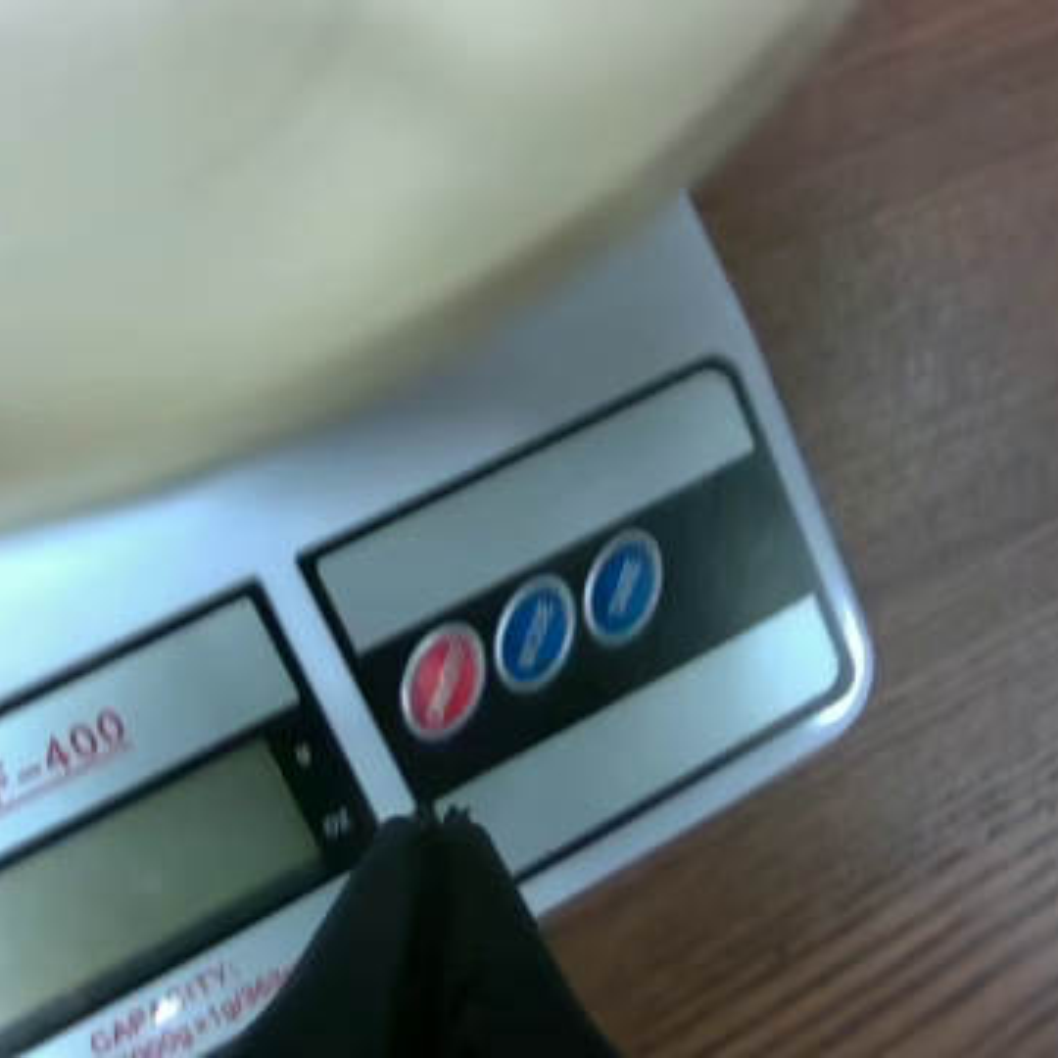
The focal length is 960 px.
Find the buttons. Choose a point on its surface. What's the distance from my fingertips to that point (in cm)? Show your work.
Where the fingertips would meet: pixel (436, 870), depth ≈ 9.5 cm
Buttons: pixel (530, 636), depth ≈ 13.3 cm
Ahead = object depth − fingertip depth = 13.3 − 9.5 = 3.8 cm
Right of the fingertips ≈ 1.3 cm
Down from the fingertips ≈ -1.9 cm
Total distance = √(ahead² + right² + down²) = √(3.8² + 1.3² + (-1.9)²) = 4.4 cm
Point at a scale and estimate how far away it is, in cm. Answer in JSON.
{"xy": [768, 589], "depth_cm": 14.0}
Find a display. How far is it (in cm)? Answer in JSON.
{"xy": [63, 900], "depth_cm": 12.0}
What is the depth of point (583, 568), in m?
0.13
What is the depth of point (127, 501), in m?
0.11
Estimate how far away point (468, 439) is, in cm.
12.9
